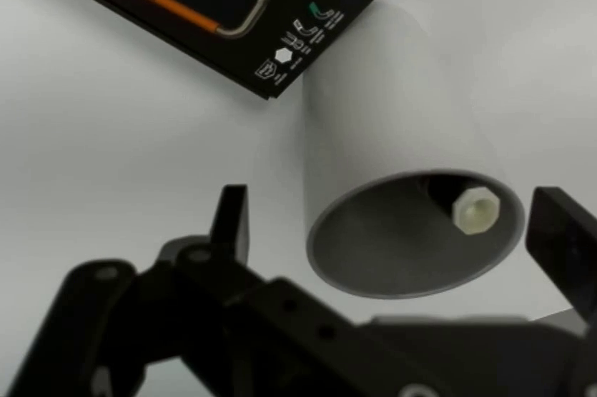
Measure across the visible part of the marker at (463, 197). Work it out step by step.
Real size ≈ 1.5 cm
Opposite edges: (446, 215), (479, 182)
Size in the image = √((479 − 446)² + (215 − 182)²) = 47 px
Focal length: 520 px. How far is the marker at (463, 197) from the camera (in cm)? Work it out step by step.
Distance = focal length × real size / size in the image = 520 × 1.5 / 47 = 16.6 cm
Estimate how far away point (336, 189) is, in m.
0.190
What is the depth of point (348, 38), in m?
0.249
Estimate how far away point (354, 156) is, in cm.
19.4
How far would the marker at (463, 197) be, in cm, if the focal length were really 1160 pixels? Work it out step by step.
Distance = focal length × real size / size in the image = 1160 × 1.5 / 47 = 37.0 cm
